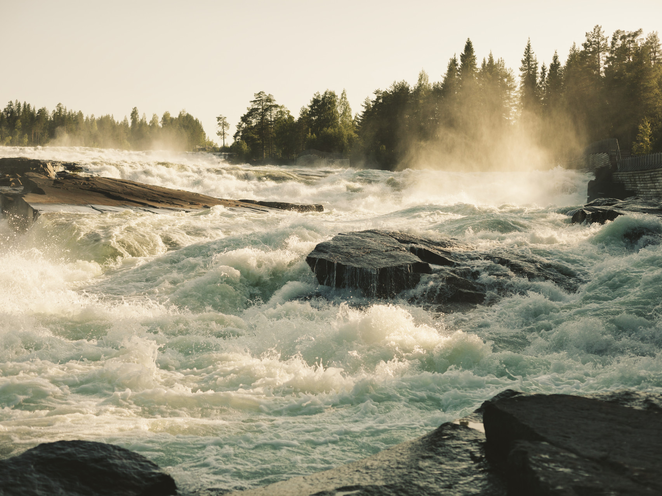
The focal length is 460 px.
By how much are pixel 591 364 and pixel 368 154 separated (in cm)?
5725

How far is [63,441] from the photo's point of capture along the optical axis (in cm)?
322

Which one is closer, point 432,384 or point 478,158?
point 432,384

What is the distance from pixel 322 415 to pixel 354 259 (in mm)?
4793

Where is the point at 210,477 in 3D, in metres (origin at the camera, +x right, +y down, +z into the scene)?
(-0.87, 1.67, 3.35)

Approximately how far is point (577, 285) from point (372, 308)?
4.22 metres

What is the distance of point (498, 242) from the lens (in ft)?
39.0

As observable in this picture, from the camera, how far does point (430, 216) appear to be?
18.9m

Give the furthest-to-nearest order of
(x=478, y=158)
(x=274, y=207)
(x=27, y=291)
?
(x=478, y=158) → (x=274, y=207) → (x=27, y=291)

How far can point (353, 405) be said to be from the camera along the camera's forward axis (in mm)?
4904

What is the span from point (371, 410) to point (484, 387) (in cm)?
141

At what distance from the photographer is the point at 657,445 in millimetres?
2413

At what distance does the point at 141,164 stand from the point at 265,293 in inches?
1032

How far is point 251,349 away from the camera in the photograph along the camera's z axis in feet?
21.8

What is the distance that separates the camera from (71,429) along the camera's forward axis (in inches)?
161

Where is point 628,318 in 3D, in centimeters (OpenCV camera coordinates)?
(425, 101, 653)

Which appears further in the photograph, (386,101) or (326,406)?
(386,101)

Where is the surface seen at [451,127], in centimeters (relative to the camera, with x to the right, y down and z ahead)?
(1566, -1576, 5972)

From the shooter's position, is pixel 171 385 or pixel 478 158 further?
pixel 478 158

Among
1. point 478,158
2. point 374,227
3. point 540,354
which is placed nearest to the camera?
point 540,354

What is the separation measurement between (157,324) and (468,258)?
21.2 ft

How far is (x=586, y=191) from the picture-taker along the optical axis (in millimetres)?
26652

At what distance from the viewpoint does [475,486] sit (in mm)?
2609
